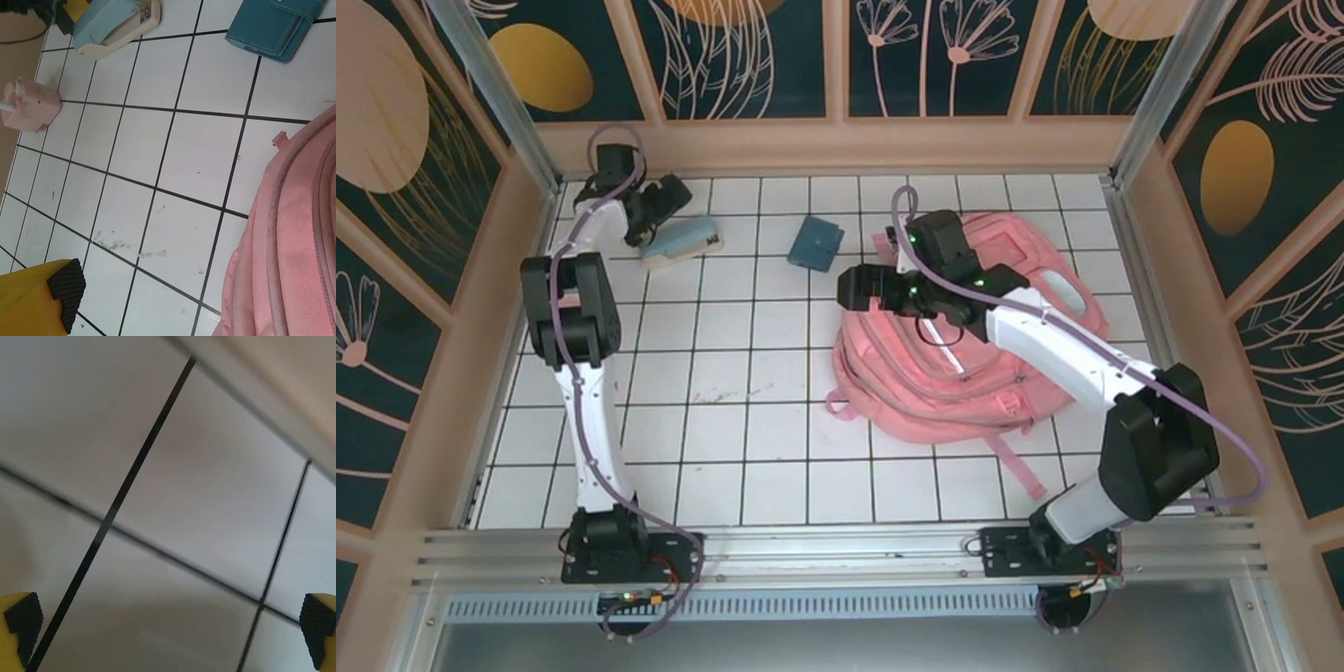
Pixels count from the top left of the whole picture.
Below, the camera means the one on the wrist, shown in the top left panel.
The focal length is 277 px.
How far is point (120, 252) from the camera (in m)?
0.359
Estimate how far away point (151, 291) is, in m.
0.322
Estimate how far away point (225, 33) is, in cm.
32.1
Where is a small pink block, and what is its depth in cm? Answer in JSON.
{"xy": [29, 105], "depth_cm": 44.9}
